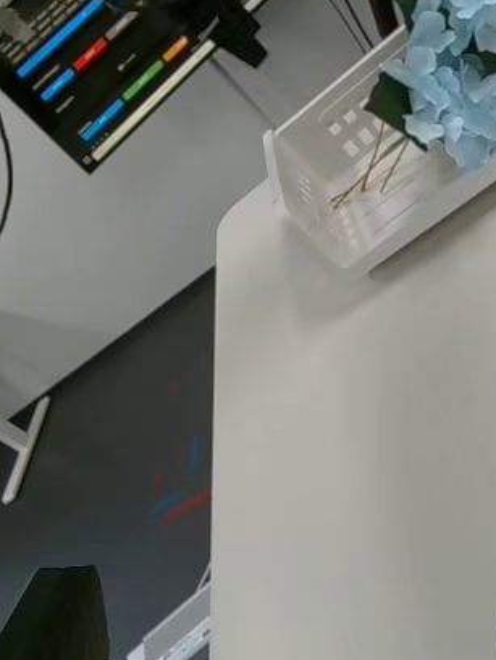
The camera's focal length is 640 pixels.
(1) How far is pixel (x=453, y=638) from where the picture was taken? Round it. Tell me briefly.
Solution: Roughly 0.4 m.
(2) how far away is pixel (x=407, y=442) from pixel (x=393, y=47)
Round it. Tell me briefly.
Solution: Around 0.5 m.
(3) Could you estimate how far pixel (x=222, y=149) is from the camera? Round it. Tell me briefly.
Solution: 2.5 m or so.
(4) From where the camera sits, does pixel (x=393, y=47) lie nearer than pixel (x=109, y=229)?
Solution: yes
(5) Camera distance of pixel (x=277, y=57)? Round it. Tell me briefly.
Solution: About 2.3 m.
